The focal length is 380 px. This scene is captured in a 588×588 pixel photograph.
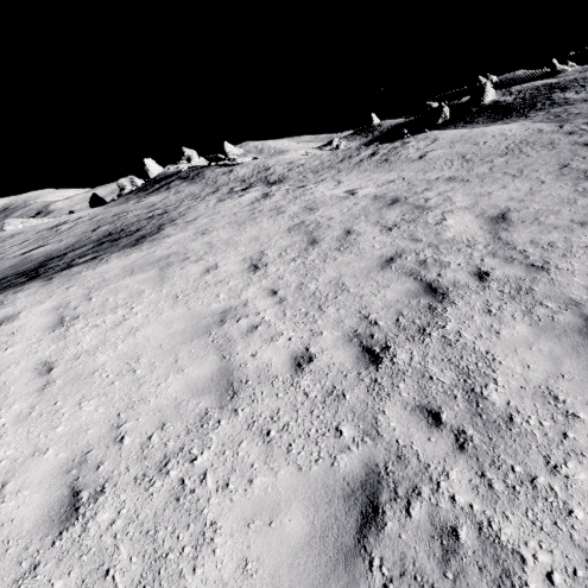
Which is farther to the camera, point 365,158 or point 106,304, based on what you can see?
point 365,158

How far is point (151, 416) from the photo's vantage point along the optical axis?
16.9 feet

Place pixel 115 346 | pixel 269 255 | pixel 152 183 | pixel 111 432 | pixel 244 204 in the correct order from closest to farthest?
1. pixel 111 432
2. pixel 115 346
3. pixel 269 255
4. pixel 244 204
5. pixel 152 183

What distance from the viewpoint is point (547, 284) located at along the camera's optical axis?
6.71 metres

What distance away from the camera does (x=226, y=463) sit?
14.4 feet

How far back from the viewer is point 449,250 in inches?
344

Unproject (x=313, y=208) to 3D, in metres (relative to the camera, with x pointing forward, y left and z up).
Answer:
(14.15, -0.71, 3.24)

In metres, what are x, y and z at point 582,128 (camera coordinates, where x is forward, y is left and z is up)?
(19.05, -14.73, 8.47)

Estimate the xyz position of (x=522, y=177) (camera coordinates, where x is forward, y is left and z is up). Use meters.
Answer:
(13.27, -8.06, 4.14)

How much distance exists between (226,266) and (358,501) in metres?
6.41

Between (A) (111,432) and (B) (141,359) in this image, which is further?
(B) (141,359)

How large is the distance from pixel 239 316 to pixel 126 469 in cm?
321

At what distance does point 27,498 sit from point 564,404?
616 cm

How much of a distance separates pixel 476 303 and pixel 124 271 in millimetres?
7989

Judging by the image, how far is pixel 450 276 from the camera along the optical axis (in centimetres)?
755

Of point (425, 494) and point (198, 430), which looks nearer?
point (425, 494)

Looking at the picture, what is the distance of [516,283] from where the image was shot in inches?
274

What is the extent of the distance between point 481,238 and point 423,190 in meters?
6.02

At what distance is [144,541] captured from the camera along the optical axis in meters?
3.76

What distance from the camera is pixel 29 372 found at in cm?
619

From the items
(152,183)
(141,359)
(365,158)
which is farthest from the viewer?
(152,183)

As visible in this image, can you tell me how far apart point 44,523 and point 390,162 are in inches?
922

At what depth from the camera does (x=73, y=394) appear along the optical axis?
5688 millimetres
